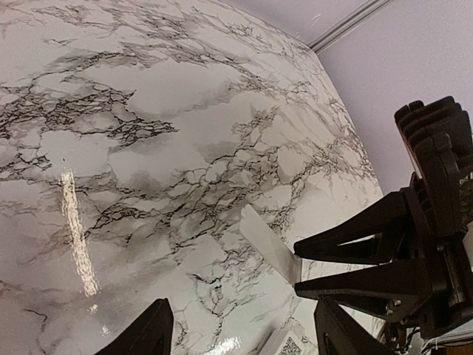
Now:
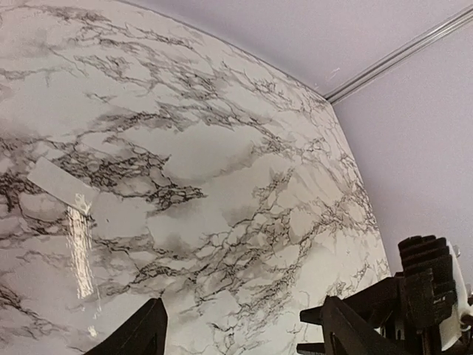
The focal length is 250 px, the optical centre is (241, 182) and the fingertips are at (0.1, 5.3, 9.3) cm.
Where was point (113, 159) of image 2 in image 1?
[71, 97]
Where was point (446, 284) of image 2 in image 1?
[470, 157]
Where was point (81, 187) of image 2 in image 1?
[35, 128]
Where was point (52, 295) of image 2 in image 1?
[2, 249]
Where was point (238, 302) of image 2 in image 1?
[223, 248]
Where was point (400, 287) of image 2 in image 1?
[407, 200]
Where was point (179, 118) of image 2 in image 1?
[146, 56]
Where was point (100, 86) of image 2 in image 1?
[58, 31]
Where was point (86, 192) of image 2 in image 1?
[41, 132]
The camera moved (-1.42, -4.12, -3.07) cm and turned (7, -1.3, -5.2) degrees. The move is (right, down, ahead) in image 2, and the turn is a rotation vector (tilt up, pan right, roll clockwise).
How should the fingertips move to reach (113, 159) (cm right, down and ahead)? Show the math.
Match in image 1: (71, 97)
Lens distortion: too large to triangulate
Estimated depth ≈ 21.0 cm
Right of the camera ≈ -11.8 cm
Down from the camera ≈ -2.2 cm
Offset = (right, down, depth) − fingertips = (-11.8, -2.2, 21.0) − (0.1, 5.3, 9.3) = (-11.9, -7.5, 11.7) cm
Would the fingertips close on that exact spot? no
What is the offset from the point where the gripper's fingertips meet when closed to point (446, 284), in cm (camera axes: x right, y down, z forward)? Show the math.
Match in image 1: (470, 157)
Lens distortion: too large to triangulate
Estimated depth ≈ 7.4 cm
Right of the camera ≈ 8.5 cm
Down from the camera ≈ 4.2 cm
Offset = (right, down, depth) − fingertips = (8.5, 4.2, 7.4) − (0.1, 5.3, 9.3) = (8.4, -1.1, -1.9) cm
Would the fingertips close on that exact spot? no
